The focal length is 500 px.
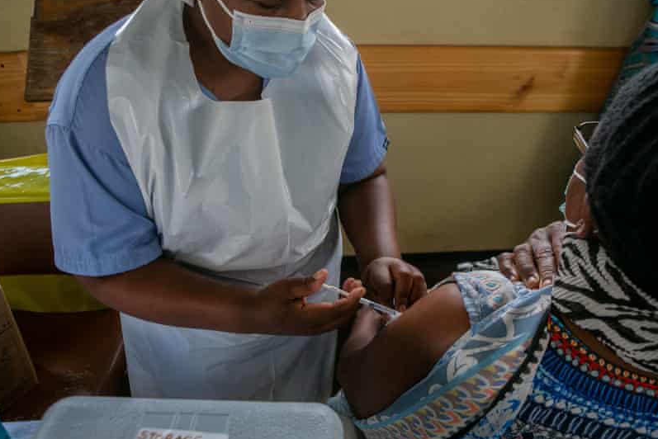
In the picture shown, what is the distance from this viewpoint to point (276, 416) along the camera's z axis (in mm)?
682

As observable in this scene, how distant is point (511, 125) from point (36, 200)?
1681 millimetres

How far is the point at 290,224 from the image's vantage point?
934mm

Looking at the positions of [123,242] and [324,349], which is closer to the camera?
[123,242]

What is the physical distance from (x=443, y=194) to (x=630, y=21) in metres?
0.94

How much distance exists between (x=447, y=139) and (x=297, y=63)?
1.25 meters

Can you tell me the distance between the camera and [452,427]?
72 centimetres

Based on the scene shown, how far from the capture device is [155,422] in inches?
26.0

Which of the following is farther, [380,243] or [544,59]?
[544,59]

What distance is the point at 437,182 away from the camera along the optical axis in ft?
7.05

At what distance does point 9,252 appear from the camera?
129 cm

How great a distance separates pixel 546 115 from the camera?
1.98 meters

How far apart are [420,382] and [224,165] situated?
460mm

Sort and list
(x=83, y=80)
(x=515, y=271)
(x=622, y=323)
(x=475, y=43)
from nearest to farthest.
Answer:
(x=622, y=323), (x=83, y=80), (x=515, y=271), (x=475, y=43)

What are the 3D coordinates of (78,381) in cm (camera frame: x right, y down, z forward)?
(-62, 40, 125)

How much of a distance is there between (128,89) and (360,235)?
0.59 metres

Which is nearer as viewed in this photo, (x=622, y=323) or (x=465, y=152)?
(x=622, y=323)

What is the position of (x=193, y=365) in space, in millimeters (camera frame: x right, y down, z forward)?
(-295, 320, 1091)

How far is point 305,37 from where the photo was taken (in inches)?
33.3

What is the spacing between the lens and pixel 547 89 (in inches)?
74.9

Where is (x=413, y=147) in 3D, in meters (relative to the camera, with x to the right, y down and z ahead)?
(0.34, -0.30, 2.03)

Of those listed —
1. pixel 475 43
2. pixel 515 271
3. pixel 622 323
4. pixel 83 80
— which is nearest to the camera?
pixel 622 323

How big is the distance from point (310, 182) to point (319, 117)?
0.12 m
